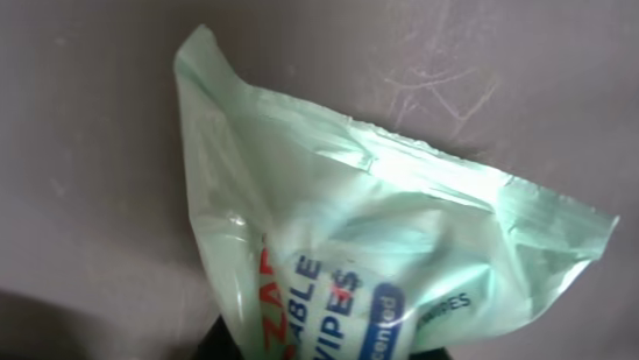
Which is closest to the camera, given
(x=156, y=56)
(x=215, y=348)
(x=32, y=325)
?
(x=215, y=348)

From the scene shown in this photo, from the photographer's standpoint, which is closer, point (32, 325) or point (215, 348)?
point (215, 348)

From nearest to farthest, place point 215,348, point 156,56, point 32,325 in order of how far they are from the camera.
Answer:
point 215,348 → point 156,56 → point 32,325

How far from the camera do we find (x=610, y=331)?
0.350 feet

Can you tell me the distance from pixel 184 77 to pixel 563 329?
122 mm

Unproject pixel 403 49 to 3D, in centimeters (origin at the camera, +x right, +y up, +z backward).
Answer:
(1.9, 3.0, -8.7)

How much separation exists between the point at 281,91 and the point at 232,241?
0.121ft

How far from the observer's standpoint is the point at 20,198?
98mm

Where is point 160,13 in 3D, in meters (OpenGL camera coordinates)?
(-0.036, 0.038, -0.085)

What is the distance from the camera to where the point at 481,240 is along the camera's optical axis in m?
0.088

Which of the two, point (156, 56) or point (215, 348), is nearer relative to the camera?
point (215, 348)

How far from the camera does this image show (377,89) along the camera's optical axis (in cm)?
9.0

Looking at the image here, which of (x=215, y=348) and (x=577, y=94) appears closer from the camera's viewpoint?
(x=215, y=348)

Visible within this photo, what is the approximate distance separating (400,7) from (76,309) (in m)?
0.120

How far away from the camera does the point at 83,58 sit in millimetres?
88

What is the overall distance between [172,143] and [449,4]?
73 millimetres

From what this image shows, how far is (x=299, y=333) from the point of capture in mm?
64

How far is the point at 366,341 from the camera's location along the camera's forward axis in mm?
60

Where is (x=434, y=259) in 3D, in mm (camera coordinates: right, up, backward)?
(24, -17, -79)

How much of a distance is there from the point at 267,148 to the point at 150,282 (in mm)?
55

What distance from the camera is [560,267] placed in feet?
0.319

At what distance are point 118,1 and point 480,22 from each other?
82mm

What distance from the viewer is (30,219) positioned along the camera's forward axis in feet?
0.328
